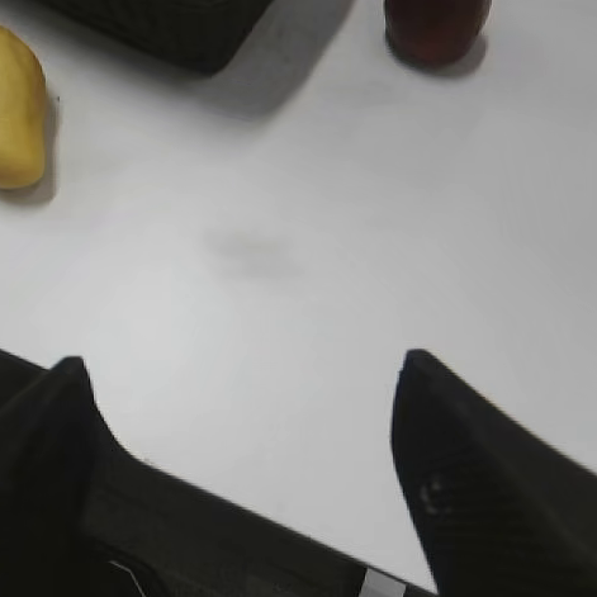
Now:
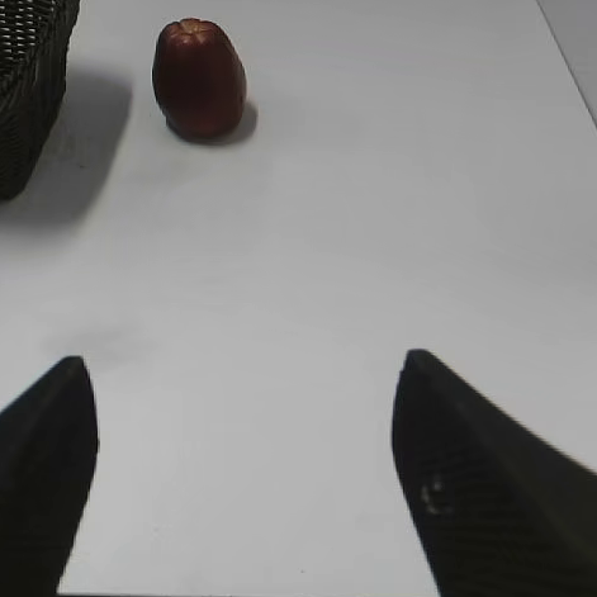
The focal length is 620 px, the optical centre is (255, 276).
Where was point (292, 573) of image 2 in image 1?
[374, 532]
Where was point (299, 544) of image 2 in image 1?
[390, 509]
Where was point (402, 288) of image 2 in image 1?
[584, 295]
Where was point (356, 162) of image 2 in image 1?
[582, 137]
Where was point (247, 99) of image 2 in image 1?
[483, 31]
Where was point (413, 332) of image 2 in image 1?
[580, 346]
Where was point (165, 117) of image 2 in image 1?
[386, 26]
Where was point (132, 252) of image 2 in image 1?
[310, 167]
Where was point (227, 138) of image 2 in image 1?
[446, 69]
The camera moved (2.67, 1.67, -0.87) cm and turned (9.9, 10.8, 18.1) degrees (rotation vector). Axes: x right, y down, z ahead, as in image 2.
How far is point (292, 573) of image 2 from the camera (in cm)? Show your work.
In image 1: (374, 532)
Lens distortion: small
Without the rotation = (374, 532) rotated by (-9.9, -10.8, -18.1) degrees = (357, 620)
Parallax in x = 357 - 292 = 65 px
Pixels from centre = 357 - 255 = 102 px
Depth = (focal length · move right - pixels from centre · move ahead) / parallax = (620 · 2.67 - 102 · (-0.87)) / 65 = (1655.4 - (-88.74)) / 65 = 1744.14 / 65 = 26.8 cm
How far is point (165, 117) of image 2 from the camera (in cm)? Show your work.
In image 1: (386, 26)
Lens distortion: small
Without the rotation = (386, 26) rotated by (-9.9, -10.8, -18.1) degrees = (203, 136)
Parallax in x = 203 - 165 = 38 px
Pixels from centre = 203 - 255 = -52 px
Depth = (focal length · move right - pixels from centre · move ahead) / parallax = (620 · 2.67 - (-52) · (-0.87)) / 38 = (1655.4 - 45.24) / 38 = 1610.16 / 38 = 42.4 cm
